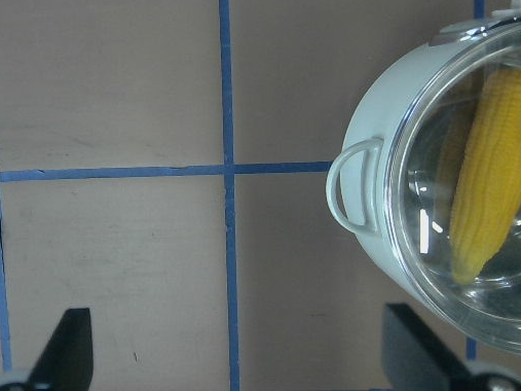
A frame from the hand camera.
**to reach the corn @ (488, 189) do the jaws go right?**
Yep.

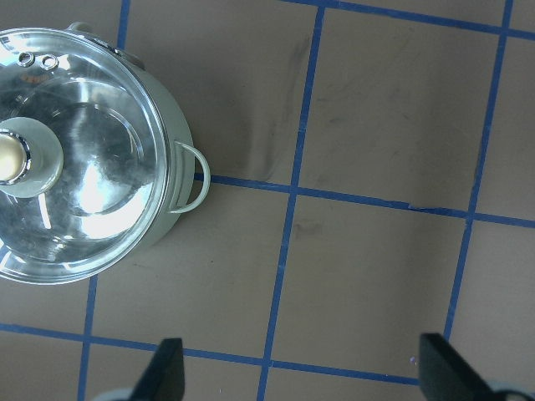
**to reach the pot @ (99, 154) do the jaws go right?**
Nope.

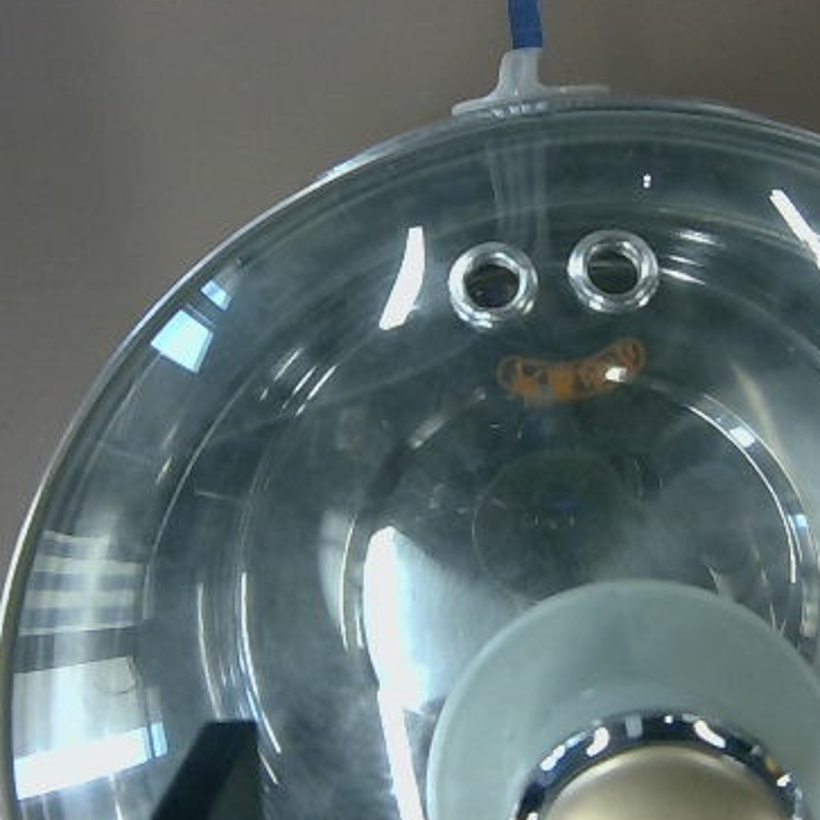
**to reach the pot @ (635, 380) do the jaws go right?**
Yep.

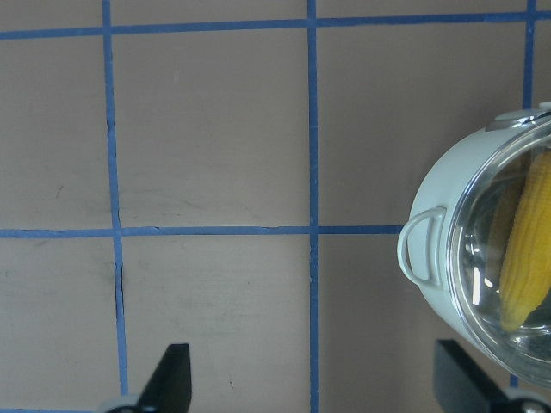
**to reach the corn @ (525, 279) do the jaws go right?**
Yep.

